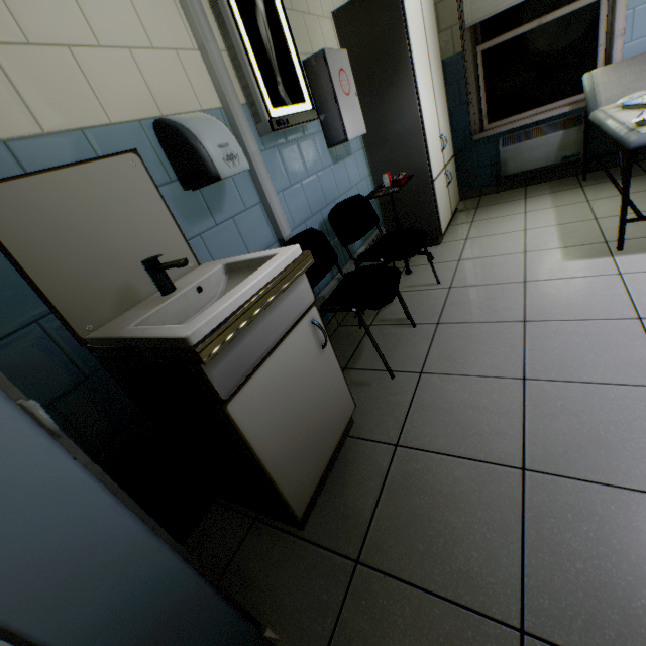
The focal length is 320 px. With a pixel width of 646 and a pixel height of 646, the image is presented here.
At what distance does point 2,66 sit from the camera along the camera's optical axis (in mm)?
997

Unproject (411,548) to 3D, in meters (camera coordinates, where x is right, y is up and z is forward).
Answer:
(0.31, -0.79, 1.13)

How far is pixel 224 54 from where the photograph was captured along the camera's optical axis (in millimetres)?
1732

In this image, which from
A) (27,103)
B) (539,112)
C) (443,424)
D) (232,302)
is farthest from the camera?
(539,112)

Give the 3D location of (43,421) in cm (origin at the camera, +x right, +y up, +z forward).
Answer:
(-47, -16, 54)

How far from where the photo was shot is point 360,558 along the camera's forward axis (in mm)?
1156

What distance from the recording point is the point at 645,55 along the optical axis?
112 inches

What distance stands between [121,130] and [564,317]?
2366 millimetres

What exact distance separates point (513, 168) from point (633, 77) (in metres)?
1.17

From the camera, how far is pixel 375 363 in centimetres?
206

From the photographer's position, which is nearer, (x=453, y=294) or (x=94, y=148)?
(x=94, y=148)

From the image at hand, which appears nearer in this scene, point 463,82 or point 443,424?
point 443,424

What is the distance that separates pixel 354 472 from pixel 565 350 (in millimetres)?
1226

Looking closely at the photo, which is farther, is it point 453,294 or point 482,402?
point 453,294

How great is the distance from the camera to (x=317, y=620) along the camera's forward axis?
1.05 m

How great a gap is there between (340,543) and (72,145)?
1747 millimetres

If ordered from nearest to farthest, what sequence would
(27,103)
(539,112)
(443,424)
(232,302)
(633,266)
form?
(232,302) → (27,103) → (443,424) → (633,266) → (539,112)

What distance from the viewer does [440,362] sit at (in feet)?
6.13

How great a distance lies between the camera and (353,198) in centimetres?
253

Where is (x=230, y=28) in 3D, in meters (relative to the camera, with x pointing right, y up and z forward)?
(-0.48, 1.52, 1.67)

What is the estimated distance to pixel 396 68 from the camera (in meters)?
2.65

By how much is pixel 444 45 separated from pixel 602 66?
5.20ft

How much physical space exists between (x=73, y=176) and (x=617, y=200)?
12.9 ft
